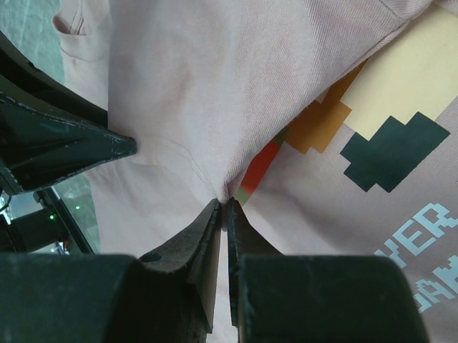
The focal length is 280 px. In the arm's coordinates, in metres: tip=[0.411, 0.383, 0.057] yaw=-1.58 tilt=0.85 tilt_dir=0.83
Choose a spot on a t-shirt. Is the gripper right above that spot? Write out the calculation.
T-shirt: at (209, 81)
Where the gripper would land: (261, 185)
Error right in the picture: about -0.029 m
Error up in the picture: about 0.061 m
Picture right, in the arm's axes = (cos(yaw), sin(yaw)) = (cos(-1.58), sin(-1.58)) = (-0.009, -1.000)
Picture up, in the arm's axes = (-sin(yaw), cos(yaw)) = (1.000, -0.009)
Move = error right * picture right + error up * picture up = -0.029 * (-0.009, -1.000) + 0.061 * (1.000, -0.009) = (0.061, 0.028) m
New position = tip + move = (0.411, 0.383) + (0.061, 0.028) = (0.472, 0.411) m
Length of the move = sqrt(0.061^2 + 0.028^2) = 0.067 m
Lined up (within 0.02 m)? 0.067 >= 0.02, so no
